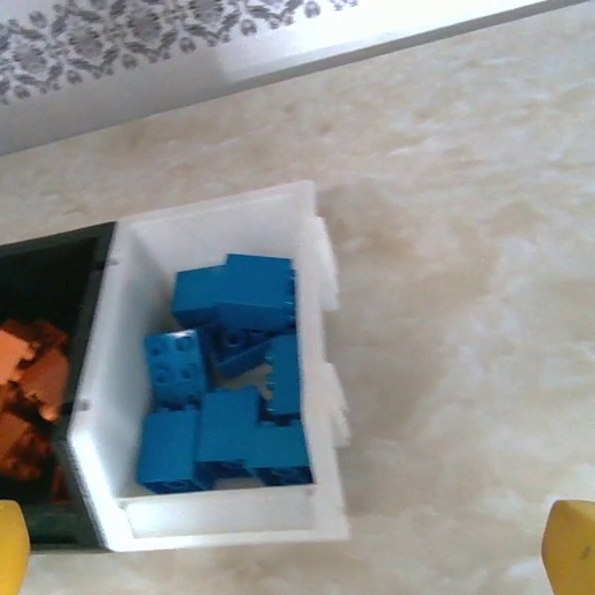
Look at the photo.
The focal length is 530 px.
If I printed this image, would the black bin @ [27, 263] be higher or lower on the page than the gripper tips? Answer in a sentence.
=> The black bin @ [27, 263] is higher in the image.
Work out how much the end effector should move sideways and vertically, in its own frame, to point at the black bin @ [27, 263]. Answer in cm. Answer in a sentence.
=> The in-plane displacement from the gripper axis to the black bin @ [27, 263] amounts to 16.3 centimetres to the left and 3.6 centimetres down.
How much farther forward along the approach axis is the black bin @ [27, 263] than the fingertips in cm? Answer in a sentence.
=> The forward distance from the fingertips along the tool axis to the black bin @ [27, 263] is 25.4 centimetres.
